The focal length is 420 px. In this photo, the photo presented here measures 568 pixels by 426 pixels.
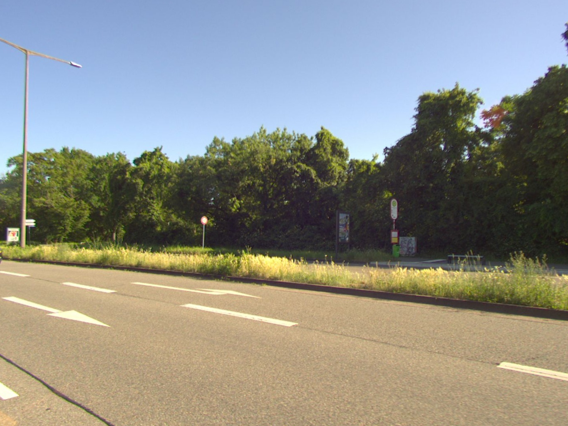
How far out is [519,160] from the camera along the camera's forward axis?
27.8 m

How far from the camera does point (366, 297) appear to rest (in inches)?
393

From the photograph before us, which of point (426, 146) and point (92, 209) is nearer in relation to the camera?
point (426, 146)

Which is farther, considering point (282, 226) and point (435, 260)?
point (282, 226)

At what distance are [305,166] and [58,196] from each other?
4832cm

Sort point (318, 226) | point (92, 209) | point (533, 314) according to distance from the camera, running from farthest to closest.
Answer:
point (92, 209) > point (318, 226) > point (533, 314)

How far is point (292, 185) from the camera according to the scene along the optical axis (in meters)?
38.4

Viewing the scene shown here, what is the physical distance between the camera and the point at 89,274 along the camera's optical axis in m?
17.8

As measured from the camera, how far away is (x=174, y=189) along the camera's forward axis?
130ft

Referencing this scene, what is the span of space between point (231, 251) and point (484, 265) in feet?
77.6

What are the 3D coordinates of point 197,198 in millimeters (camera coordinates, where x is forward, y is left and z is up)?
(40391, 8334, 1323)

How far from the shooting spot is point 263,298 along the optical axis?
1113cm

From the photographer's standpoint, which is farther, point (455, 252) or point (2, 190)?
point (2, 190)

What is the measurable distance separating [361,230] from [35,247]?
5770 cm

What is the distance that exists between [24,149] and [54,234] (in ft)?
147

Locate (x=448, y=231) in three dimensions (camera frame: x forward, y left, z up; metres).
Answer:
(26.89, -10.76, -1.15)

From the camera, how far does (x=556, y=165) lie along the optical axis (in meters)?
22.9

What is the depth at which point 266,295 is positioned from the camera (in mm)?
11370

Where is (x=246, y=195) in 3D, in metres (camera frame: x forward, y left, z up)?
(35.23, 3.19, 1.43)

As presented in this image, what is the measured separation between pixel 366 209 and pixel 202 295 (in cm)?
2079

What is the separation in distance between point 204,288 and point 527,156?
2193cm

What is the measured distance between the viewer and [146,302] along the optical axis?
1060cm

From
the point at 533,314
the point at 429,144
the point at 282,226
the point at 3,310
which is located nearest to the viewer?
the point at 533,314
